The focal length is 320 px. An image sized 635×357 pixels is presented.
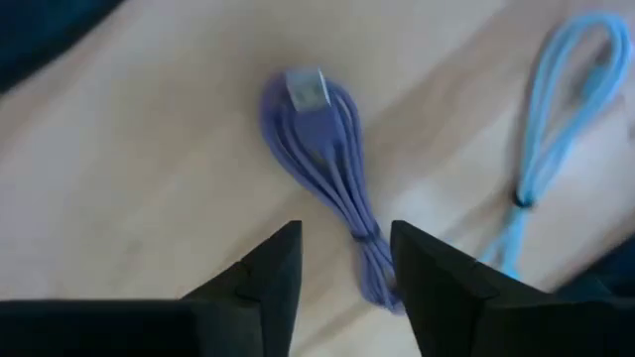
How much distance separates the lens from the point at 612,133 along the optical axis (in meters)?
0.192

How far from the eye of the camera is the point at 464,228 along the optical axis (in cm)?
20.1

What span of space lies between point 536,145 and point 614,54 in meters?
0.054

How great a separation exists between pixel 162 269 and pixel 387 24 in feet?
0.491

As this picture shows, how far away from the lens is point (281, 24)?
4.50 inches

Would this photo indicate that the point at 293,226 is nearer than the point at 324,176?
Yes

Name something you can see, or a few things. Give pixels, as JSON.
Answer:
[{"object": "purple USB cable", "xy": [328, 159]}]

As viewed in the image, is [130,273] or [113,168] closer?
[113,168]

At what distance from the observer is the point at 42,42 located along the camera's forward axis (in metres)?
0.099

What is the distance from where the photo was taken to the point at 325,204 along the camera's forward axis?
152 millimetres

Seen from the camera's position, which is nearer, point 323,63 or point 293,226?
point 293,226

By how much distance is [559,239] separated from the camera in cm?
23.8

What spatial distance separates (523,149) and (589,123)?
4.4 cm

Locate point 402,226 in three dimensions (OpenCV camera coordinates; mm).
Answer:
(26, 14, 101)

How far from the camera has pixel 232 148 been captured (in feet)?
0.432

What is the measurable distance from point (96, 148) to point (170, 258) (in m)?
0.061

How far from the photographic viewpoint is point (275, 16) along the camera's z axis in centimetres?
11.3

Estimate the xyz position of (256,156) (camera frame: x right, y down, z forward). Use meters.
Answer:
(-0.027, -0.011, 0.136)
